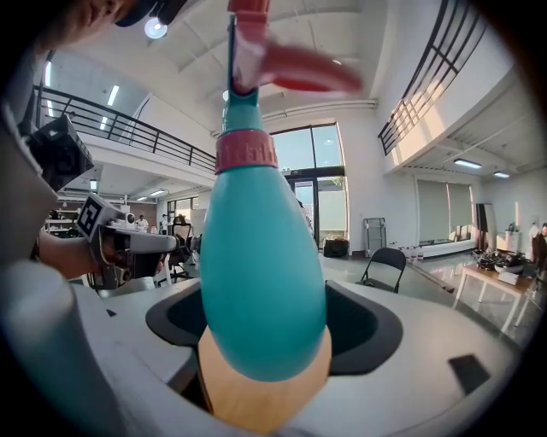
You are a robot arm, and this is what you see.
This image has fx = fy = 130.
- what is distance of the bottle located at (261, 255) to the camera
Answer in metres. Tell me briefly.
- 0.08 m from the camera.
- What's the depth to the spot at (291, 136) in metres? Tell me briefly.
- Depth: 3.78 m.
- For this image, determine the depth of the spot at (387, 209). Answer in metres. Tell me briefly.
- About 2.67 m from the camera.
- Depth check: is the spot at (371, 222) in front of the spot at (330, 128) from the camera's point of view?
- Yes.
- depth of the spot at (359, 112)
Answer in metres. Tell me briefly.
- Depth: 2.76 m.
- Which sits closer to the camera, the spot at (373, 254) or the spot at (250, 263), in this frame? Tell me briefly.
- The spot at (250, 263) is closer.
